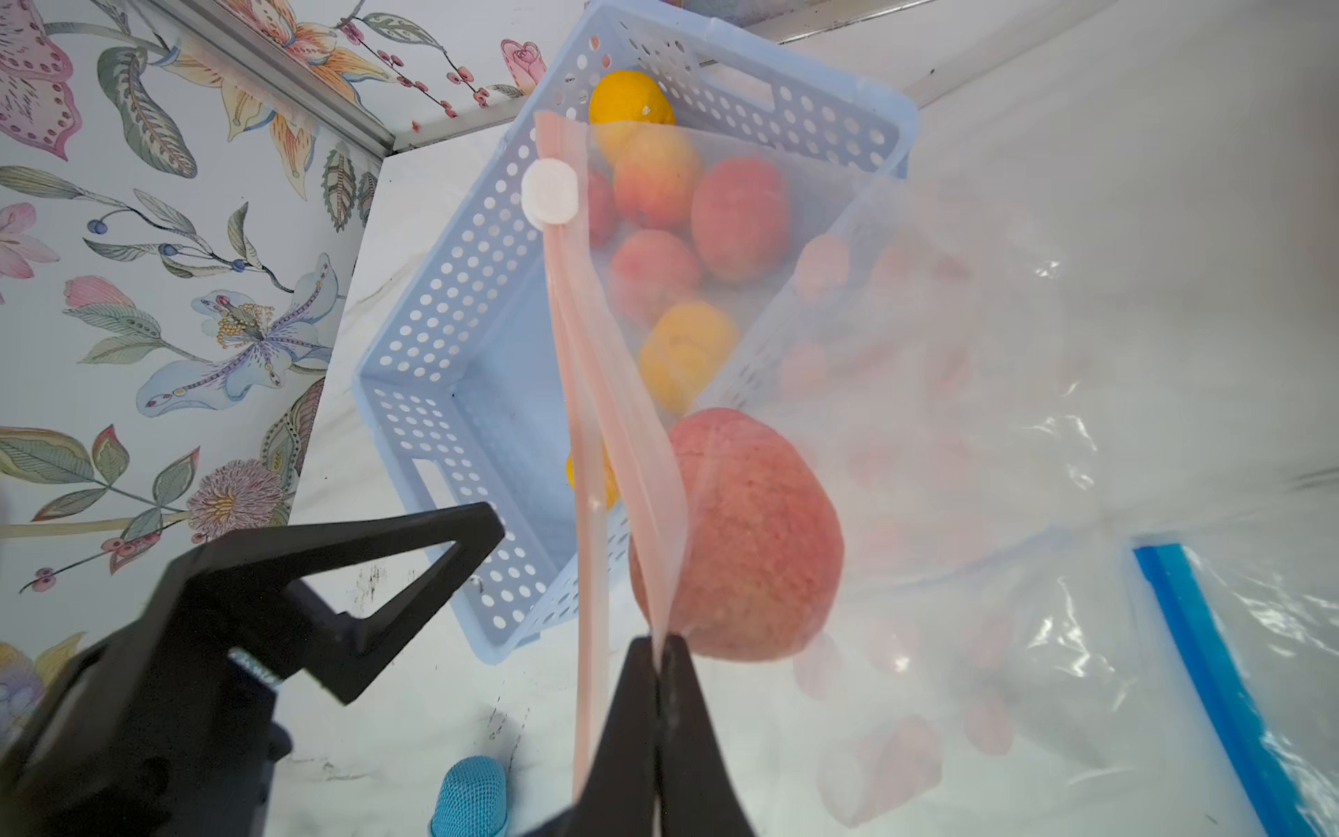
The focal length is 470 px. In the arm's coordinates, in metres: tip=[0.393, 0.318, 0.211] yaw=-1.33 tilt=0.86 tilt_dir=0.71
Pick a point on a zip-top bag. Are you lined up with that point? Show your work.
Zip-top bag: pixel (942, 405)
Going straight down, the gripper lands at: (701, 647)
Offset right in the picture ≈ 0.071 m
Offset up in the picture ≈ 0.091 m
Picture right, in the arm's axes = (cos(yaw), sin(yaw)) = (cos(-1.33), sin(-1.33)) = (0.238, -0.971)
Picture up, in the arm's axes = (-sin(yaw), cos(yaw)) = (0.971, 0.238)
Move = offset right × picture right + offset up × picture up = 0.071 × (0.238, -0.971) + 0.091 × (0.971, 0.238) = (0.105, -0.047) m
Target = tip + move = (0.393, 0.318) + (0.105, -0.047) = (0.498, 0.271) m
Distance to move = √(0.105² + (-0.047)²) = 0.115 m
Lined up (within 0.02 m)? 0.115 ≥ 0.02, so no
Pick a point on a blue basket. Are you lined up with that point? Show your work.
Blue basket: pixel (434, 304)
Going straight down, the gripper lands at: (701, 647)
Offset right in the picture ≈ -0.264 m
Offset up in the picture ≈ 0.192 m
Picture right, in the arm's axes = (cos(yaw), sin(yaw)) = (cos(-1.33), sin(-1.33)) = (0.238, -0.971)
Picture up, in the arm's axes = (-sin(yaw), cos(yaw)) = (0.971, 0.238)
Move = offset right × picture right + offset up × picture up = -0.264 × (0.238, -0.971) + 0.192 × (0.971, 0.238) = (0.124, 0.302) m
Target = tip + move = (0.393, 0.318) + (0.124, 0.302) = (0.517, 0.620) m
Distance to move = √(0.124² + 0.302²) = 0.326 m
Lined up (within 0.02 m)? 0.326 ≥ 0.02, so no
